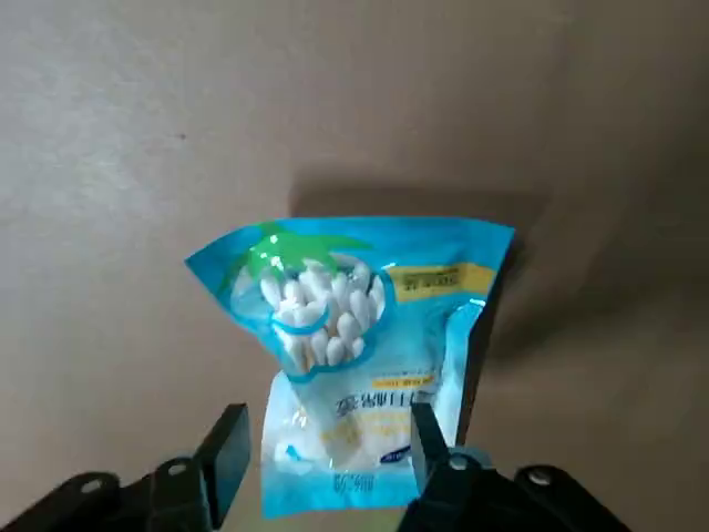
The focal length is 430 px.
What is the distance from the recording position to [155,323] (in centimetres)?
17.4

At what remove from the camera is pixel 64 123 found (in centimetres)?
13.0

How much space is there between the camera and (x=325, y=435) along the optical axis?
179mm

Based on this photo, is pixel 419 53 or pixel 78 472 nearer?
pixel 419 53

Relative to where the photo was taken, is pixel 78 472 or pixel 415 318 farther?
pixel 78 472

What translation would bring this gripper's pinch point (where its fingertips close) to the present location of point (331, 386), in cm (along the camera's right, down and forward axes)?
(0.0, -1.1, 0.3)

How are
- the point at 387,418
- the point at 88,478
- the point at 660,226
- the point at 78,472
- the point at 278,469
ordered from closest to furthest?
the point at 88,478 → the point at 660,226 → the point at 387,418 → the point at 278,469 → the point at 78,472

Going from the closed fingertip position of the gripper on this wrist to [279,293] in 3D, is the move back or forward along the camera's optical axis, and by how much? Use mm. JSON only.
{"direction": "back", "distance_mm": 19}

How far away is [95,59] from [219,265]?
0.066m

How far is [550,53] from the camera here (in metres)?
0.105

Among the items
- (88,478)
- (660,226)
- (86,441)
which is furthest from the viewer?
(86,441)

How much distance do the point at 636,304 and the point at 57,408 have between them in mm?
266

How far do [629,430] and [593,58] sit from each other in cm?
15.2

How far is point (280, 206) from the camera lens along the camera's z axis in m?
0.138

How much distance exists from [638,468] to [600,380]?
64mm

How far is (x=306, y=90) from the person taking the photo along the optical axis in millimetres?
116

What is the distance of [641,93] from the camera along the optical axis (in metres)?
0.107

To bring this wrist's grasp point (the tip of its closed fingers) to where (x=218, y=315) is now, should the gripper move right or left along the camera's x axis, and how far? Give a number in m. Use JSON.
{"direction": "left", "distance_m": 0.045}

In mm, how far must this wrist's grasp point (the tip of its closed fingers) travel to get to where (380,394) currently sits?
22

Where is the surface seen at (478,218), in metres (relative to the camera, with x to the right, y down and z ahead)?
(0.038, -0.015, 0.132)

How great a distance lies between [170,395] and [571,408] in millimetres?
178

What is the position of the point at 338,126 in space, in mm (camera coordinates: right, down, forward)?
(-5, -40, 121)

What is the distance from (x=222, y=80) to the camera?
117 mm

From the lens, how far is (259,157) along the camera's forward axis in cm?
12.9

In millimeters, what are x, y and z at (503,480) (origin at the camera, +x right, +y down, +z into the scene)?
(36, 53, 105)

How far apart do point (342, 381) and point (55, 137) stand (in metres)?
0.124

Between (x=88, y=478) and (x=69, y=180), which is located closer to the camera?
(x=88, y=478)
